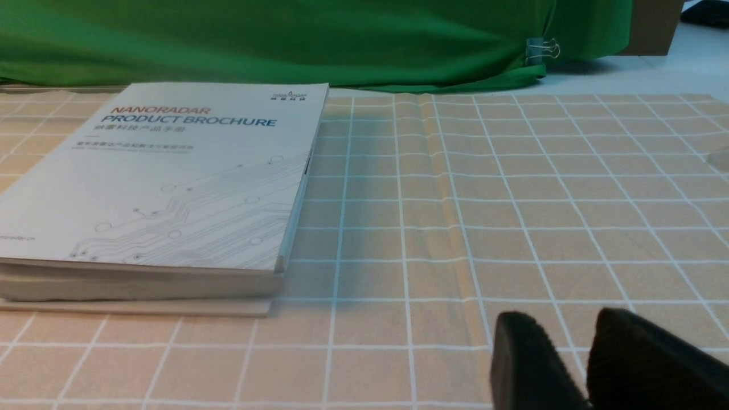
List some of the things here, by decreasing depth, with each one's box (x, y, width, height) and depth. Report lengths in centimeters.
1. brown cardboard box: [620, 0, 65, 56], 58.6 cm
2. green cloth: [0, 0, 631, 93], 56.6 cm
3. black binder clip: [525, 38, 36, 28], 55.0 cm
4. green cloth: [544, 0, 89, 60], 54.7 cm

